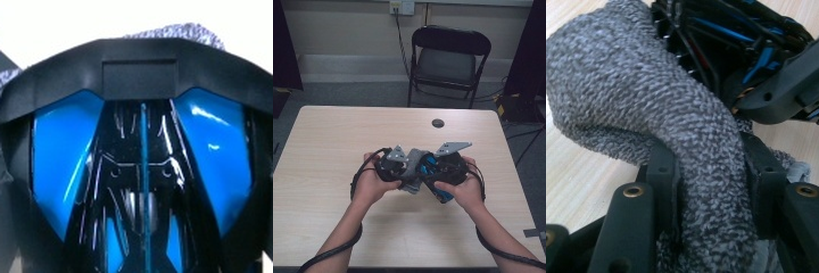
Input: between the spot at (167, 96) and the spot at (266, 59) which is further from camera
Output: spot at (266, 59)
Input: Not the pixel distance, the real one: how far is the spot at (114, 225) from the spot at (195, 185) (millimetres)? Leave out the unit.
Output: 20
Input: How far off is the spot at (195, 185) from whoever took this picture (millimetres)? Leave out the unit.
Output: 74
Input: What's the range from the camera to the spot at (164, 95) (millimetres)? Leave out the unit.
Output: 72
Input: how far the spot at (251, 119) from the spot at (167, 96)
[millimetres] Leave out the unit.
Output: 20
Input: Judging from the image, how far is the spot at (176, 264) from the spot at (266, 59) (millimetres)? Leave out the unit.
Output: 258
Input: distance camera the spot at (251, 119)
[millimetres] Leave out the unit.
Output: 76
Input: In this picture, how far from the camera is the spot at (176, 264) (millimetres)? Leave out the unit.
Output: 74
